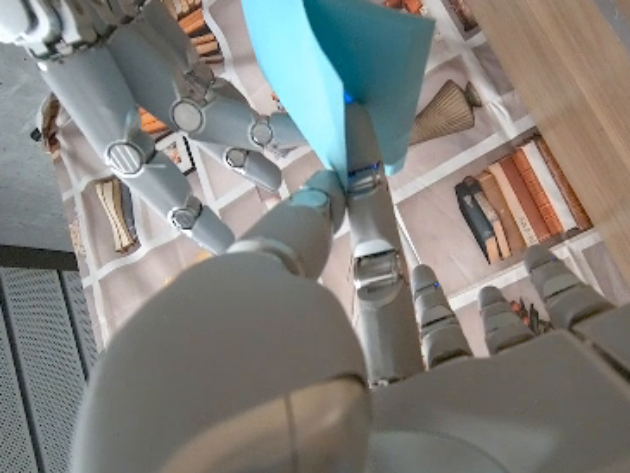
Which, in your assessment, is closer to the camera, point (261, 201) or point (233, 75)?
point (261, 201)

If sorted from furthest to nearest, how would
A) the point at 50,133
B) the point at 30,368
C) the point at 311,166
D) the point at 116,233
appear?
the point at 30,368, the point at 50,133, the point at 116,233, the point at 311,166

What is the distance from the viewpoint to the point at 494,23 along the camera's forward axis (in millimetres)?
478

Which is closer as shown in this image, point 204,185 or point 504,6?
point 504,6

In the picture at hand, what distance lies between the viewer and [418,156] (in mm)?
576

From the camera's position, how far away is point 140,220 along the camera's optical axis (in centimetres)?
82.8

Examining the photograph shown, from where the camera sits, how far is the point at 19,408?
4.151 feet

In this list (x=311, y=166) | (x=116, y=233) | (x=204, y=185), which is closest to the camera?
(x=311, y=166)

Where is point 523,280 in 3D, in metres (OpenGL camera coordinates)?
(0.280, -0.054, -0.470)

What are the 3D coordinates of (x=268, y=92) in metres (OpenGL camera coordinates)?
(-0.075, 0.234, -0.730)

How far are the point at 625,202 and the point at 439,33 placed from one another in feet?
1.264

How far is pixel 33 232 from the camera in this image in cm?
152.2

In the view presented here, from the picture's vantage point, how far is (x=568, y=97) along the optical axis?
1.180ft

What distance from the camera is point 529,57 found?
0.417 m

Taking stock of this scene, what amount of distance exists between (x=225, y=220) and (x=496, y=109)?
0.481 meters

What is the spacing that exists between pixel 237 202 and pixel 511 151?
464mm

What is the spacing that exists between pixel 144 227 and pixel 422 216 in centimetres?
55.0

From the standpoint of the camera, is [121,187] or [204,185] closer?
[204,185]

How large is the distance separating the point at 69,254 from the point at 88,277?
96.1 centimetres

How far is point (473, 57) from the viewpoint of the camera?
558 mm

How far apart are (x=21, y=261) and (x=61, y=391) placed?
449 mm

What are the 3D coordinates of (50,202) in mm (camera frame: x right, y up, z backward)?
(-825, 90, -1417)

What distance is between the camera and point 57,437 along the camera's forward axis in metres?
1.287
